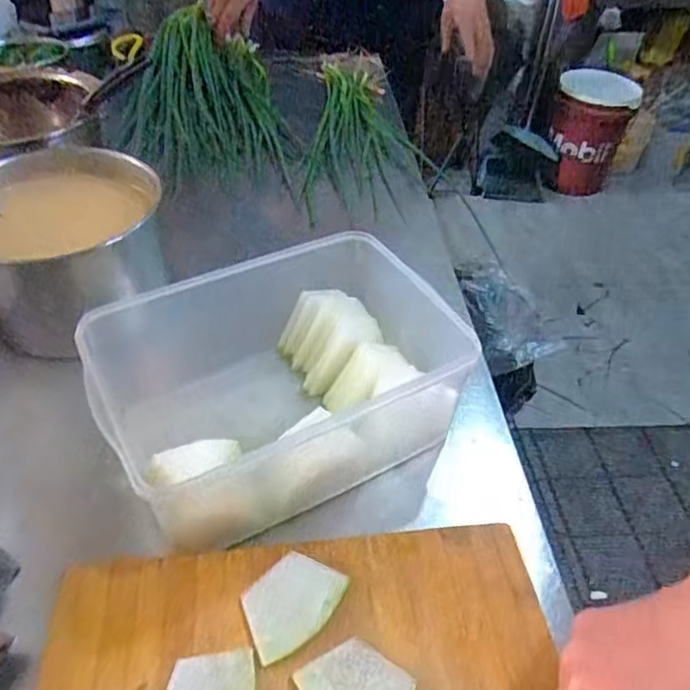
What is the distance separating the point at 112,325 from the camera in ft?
1.609

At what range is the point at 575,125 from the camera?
2.402m

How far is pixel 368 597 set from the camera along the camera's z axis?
409 millimetres

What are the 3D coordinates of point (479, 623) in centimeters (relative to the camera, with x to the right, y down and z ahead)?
(8.7, 18.0, 40.2)

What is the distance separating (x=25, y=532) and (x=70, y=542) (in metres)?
0.039

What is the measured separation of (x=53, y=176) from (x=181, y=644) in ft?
1.505

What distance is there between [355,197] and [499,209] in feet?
5.467

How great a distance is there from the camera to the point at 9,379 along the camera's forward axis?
22.68 inches

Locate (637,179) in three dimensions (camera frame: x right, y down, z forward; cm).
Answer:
(121.2, -68.4, 258.2)

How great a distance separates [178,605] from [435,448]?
0.229 meters

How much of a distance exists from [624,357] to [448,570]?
1584mm

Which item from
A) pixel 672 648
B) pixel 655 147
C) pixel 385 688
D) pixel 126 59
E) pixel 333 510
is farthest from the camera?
pixel 655 147

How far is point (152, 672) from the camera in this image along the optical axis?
374mm

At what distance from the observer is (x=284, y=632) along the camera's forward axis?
39.0 cm

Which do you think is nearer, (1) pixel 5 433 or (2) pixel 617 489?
(1) pixel 5 433

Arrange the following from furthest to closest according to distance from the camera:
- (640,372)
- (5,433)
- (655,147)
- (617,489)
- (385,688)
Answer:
(655,147)
(640,372)
(617,489)
(5,433)
(385,688)

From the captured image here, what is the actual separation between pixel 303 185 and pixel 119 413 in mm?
462

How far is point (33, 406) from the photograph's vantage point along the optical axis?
0.584 meters

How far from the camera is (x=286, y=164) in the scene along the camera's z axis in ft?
2.834

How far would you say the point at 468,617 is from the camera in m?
0.405

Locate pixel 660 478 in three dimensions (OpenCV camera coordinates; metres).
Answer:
(0.774, 0.327, 1.527)

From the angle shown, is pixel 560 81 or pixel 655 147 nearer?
pixel 560 81

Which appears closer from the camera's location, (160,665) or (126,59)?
(160,665)
